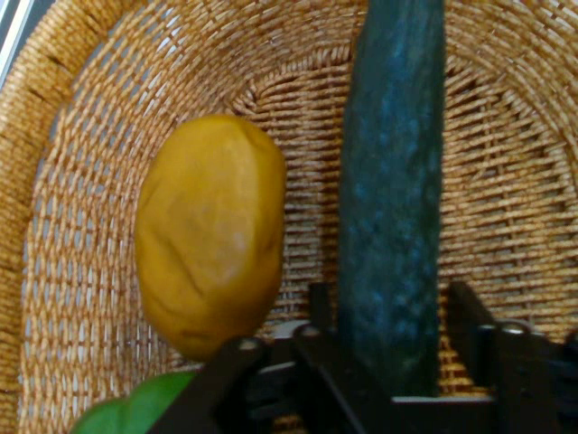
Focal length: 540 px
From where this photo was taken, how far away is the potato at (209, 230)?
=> About 18.4 cm from the camera.
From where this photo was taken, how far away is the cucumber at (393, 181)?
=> About 16.4 cm from the camera.
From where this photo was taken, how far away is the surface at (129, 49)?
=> About 23.2 cm from the camera.
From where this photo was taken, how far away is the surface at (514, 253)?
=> About 21.0 cm from the camera.
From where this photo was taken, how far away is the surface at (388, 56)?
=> About 17.0 cm from the camera.
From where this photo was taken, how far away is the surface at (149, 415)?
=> About 17.2 cm from the camera.
